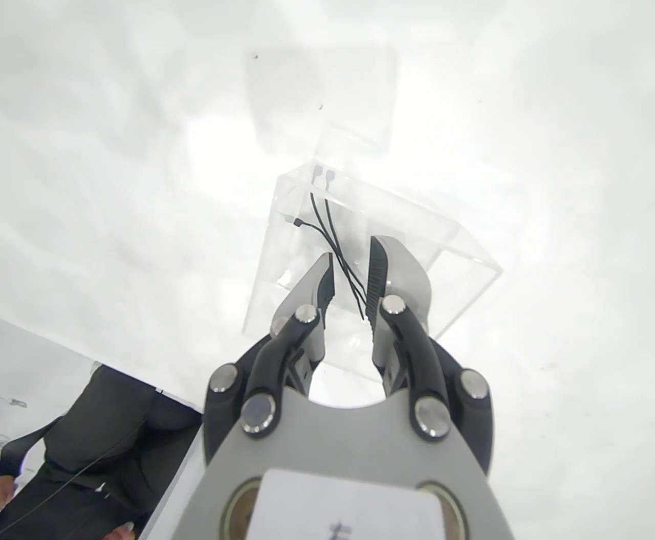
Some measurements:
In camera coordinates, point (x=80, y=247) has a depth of 0.165 m.
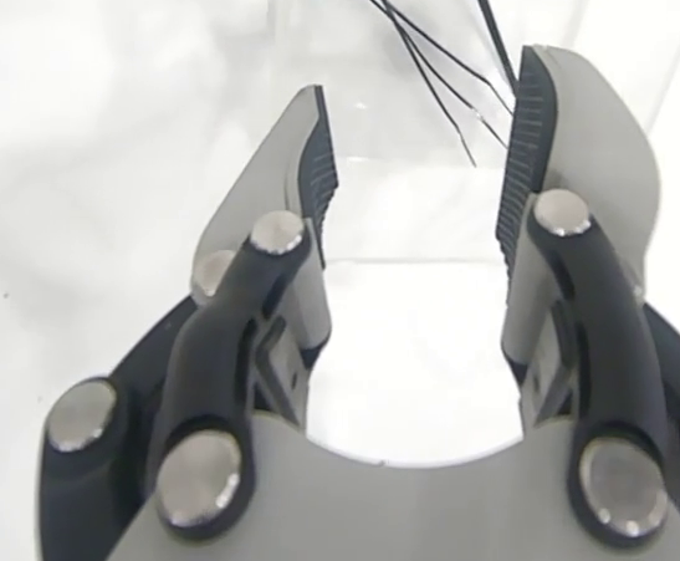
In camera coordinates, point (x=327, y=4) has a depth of 0.141 m.
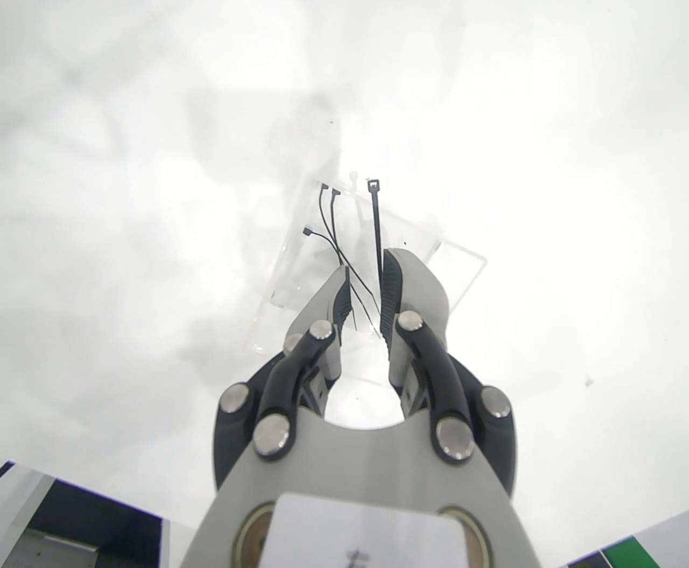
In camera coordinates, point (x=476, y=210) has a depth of 0.157 m.
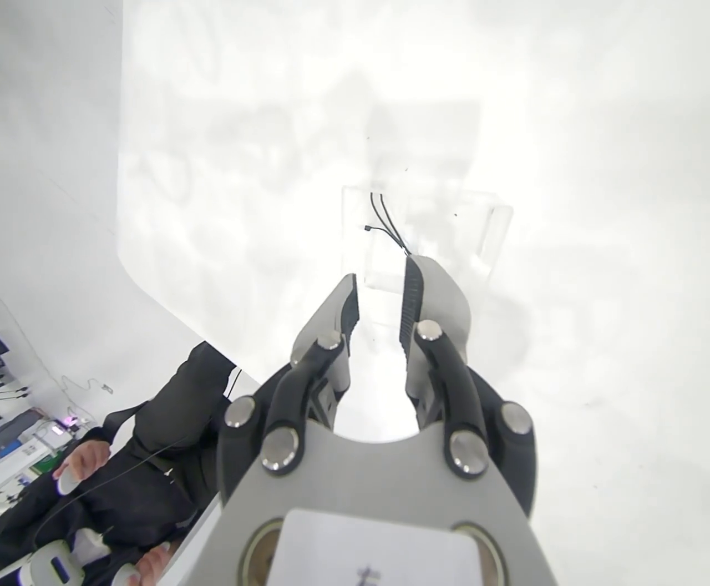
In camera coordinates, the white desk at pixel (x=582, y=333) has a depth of 0.175 m.
